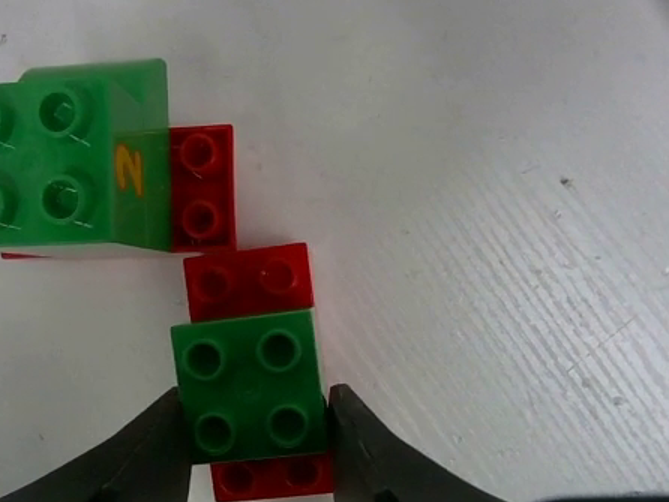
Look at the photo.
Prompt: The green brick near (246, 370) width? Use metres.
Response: 0.031 m

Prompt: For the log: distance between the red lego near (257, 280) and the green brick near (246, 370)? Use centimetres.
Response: 2.4 cm

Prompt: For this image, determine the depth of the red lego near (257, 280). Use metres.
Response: 0.142 m

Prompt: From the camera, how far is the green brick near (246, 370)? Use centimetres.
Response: 13.1 cm

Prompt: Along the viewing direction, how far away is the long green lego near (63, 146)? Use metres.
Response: 0.111 m

